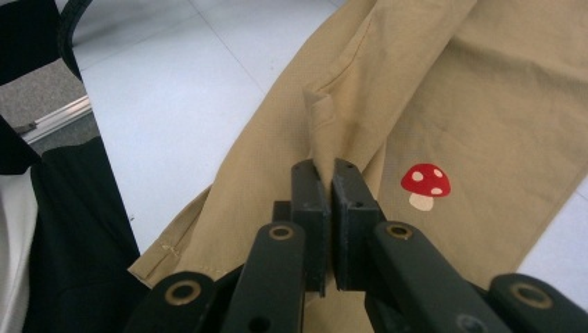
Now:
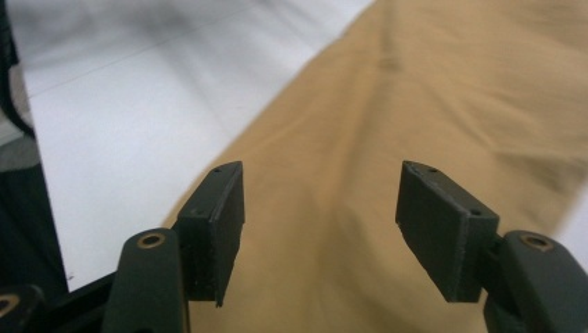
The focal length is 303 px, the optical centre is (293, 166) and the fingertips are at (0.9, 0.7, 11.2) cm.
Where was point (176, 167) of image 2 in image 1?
[218, 122]
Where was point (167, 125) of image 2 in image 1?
[206, 87]
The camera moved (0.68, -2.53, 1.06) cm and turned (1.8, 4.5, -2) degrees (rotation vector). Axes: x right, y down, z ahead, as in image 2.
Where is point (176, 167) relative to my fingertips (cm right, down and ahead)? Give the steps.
Match in image 1: (218, 122)
Lens distortion: small
With the camera's turn undone = (218, 122) rotated by (-1.8, -4.5, 2) degrees = (194, 128)
Shift in y = 128 - 167 = -39 px
Pixels from centre = 128 - 166 = -38 px
Depth = (focal length * move down - pixels from centre * move ahead) / shift = (303 * (-2.53) - (-38) * 1.06) / (-39) = (-766.59 - (-40.28)) / (-39) = -726.31 / (-39) = 18.6 cm
Right of the camera = (x - centre x) * depth / focal length = (176 - 293) * 18.6 / 303 = -7.2 cm
Down from the camera = (y - centre y) * depth / focal length = (167 - 166) * 18.6 / 303 = 0.1 cm
Offset = (right, down, depth) - fingertips = (-7.2, 0.1, 18.6) - (0.9, 0.7, 11.2) = (-8.1, -0.6, 7.4) cm
Between the fingers? no
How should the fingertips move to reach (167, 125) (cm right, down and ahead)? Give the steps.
Match in image 1: (206, 87)
Lens distortion: small
With the camera's turn undone = (206, 87) rotated by (-1.8, -4.5, 2) degrees = (183, 92)
Shift in y = 92 - 125 = -33 px
Pixels from centre = 92 - 166 = -74 px
Depth = (focal length * move down - pixels from centre * move ahead) / shift = (303 * (-2.53) - (-74) * 1.06) / (-33) = (-766.59 - (-78.44)) / (-33) = -688.15 / (-33) = 20.9 cm
Right of the camera = (x - centre x) * depth / focal length = (167 - 293) * 20.9 / 303 = -8.7 cm
Down from the camera = (y - centre y) * depth / focal length = (125 - 166) * 20.9 / 303 = -2.8 cm
Offset = (right, down, depth) - fingertips = (-8.7, -2.8, 20.9) - (0.9, 0.7, 11.2) = (-9.6, -3.5, 9.7) cm
Between the fingers? no
